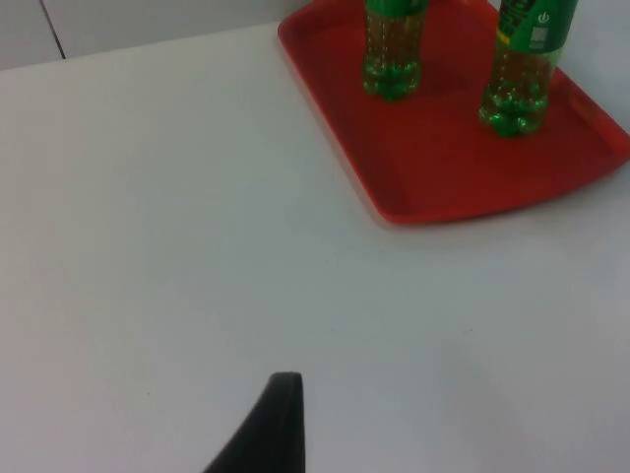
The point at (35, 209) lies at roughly 54.2 centimeters from the camera.
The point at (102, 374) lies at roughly 43.5 centimeters from the camera.
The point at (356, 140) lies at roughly 58.9 centimeters from the camera.
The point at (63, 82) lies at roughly 66.5 centimeters from the camera.
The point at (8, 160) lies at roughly 58.4 centimeters from the camera.
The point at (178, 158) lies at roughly 58.3 centimeters from the camera.
